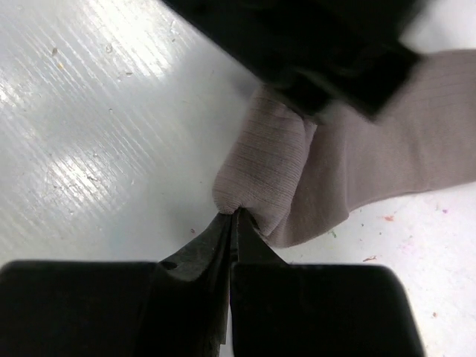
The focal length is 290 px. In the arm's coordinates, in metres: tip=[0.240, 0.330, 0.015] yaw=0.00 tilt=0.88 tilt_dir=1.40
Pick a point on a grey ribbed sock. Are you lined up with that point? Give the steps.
Grey ribbed sock: pixel (260, 163)
Going straight down, the gripper lands at: (231, 211)
Offset right in the picture ~ 0.011 m
Offset up in the picture ~ 0.024 m
Picture right, in the arm's axes = (cos(yaw), sin(yaw)) = (cos(0.00), sin(0.00)) = (1.000, 0.000)
Picture up, in the arm's axes = (-sin(yaw), cos(yaw)) = (0.000, 1.000)
Move = offset right * picture right + offset up * picture up = 0.011 * (1.000, 0.000) + 0.024 * (0.000, 1.000) = (0.011, 0.024) m
Goal = tip + move = (0.240, 0.330) + (0.011, 0.024) = (0.251, 0.354) m
Distance to move = sqrt(0.011**2 + 0.024**2) = 0.026 m
Lined up (within 0.02 m)? 0.026 >= 0.02, so no
